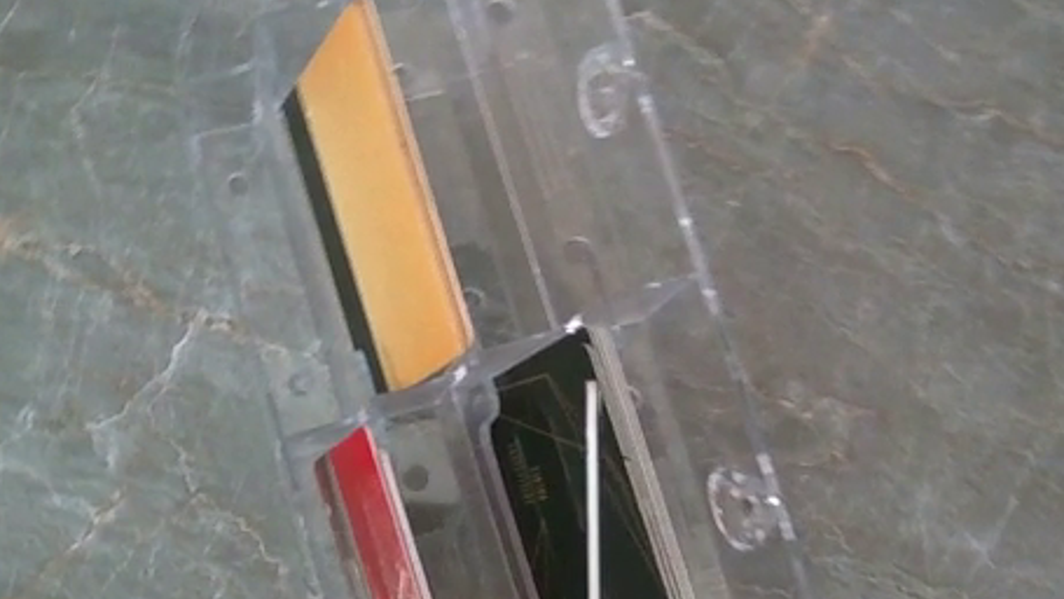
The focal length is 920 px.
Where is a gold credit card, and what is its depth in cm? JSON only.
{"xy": [358, 160], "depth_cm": 21.7}
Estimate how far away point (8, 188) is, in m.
0.255
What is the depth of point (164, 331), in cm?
25.9
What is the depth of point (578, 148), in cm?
22.5
